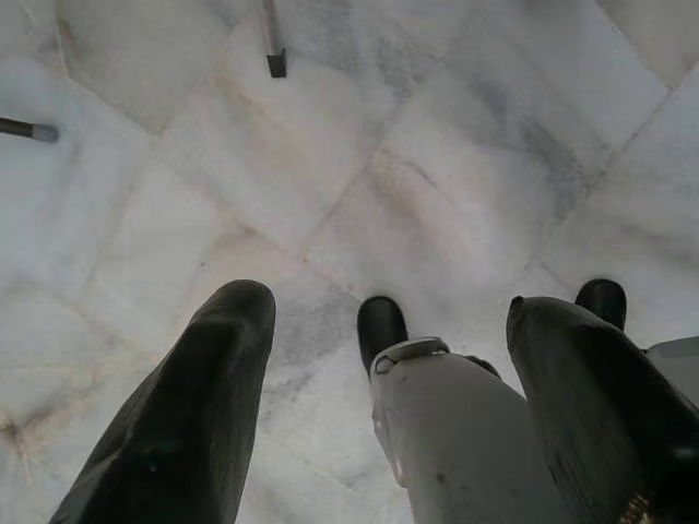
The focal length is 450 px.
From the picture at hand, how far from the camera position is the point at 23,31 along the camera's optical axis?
0.664 m

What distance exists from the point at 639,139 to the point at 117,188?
30.55 inches

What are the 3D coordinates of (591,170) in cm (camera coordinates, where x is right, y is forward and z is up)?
(34.6, 64.5, 13.5)

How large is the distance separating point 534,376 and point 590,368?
21mm

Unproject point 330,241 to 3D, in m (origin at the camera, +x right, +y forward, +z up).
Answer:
(-0.035, 0.657, 0.031)

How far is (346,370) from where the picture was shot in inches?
26.05

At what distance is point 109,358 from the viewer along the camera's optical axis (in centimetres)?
68.1

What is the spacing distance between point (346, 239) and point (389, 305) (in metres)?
0.114

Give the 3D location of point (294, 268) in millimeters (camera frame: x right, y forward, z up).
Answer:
(-89, 660, -7)

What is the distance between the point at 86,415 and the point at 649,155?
0.933 metres

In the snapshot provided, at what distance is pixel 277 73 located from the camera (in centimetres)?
64.5

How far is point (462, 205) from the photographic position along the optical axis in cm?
65.1

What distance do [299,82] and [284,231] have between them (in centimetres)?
22.1

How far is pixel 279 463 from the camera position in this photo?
0.670 meters

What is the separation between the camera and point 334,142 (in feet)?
2.139

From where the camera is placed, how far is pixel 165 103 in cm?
65.8

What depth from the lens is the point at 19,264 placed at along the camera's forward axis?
2.233 feet

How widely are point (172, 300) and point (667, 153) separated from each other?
76.3 cm
